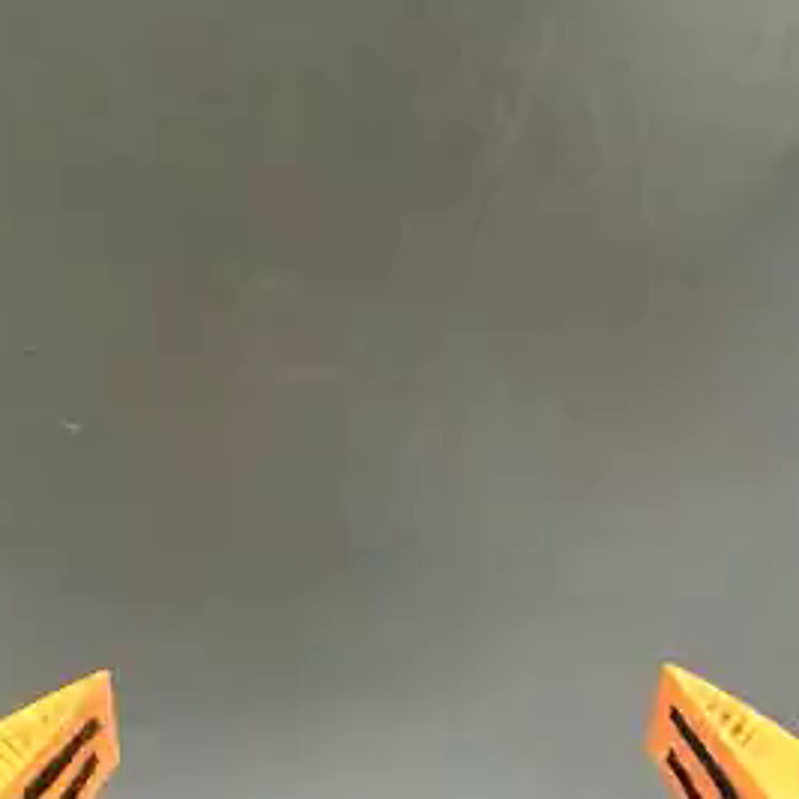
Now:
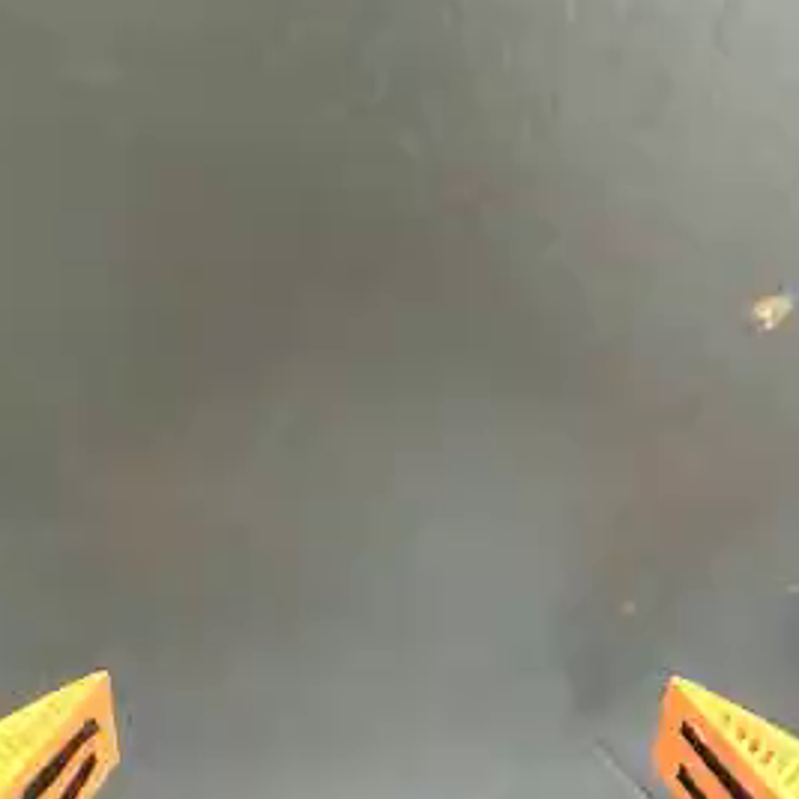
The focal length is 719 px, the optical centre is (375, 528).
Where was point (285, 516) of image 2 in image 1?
[520, 242]
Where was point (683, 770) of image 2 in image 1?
moved
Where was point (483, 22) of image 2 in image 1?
out of view
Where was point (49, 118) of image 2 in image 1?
out of view
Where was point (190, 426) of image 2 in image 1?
[425, 119]
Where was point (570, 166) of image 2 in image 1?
out of view
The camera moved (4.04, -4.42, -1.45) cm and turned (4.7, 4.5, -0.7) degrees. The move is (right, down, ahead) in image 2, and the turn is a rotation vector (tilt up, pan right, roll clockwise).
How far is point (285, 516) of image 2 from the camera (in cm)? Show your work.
In image 1: (520, 242)
Lens distortion: small
With the camera's turn undone = (520, 242) rotated by (-4.7, -4.5, 0.7) degrees = (462, 313)
Parallax in y = 313 − 516 = -203 px
Pixels from centre = 313 − 528 = -215 px
Depth = (focal length × move down − pixels from centre × move ahead) ÷ parallax = (719 × (-4.42) − (-215) × (-1.45)) ÷ (-203) = (-3177.98 − 311.75) ÷ (-203) = -3489.73 ÷ (-203) = 17.2 cm
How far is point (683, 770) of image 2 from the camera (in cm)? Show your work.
In image 1: it moved, so can't triangulate
Depth by eye ≈ 17.1 cm
